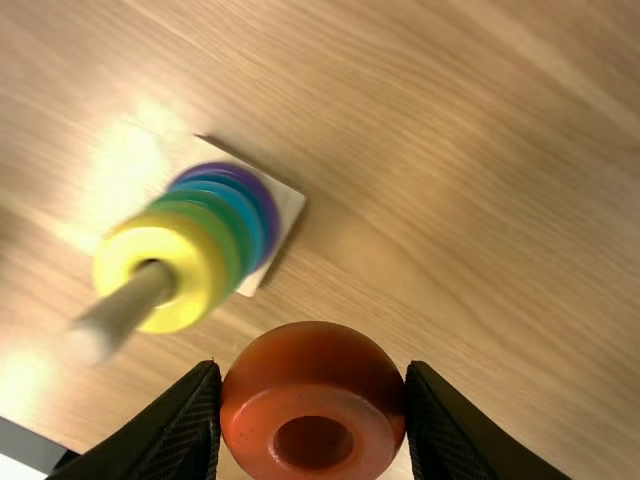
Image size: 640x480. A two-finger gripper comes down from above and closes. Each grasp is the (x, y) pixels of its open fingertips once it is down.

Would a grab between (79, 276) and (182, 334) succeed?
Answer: Yes

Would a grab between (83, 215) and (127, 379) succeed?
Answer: Yes

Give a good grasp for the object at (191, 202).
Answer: [[84, 267], [171, 342]]

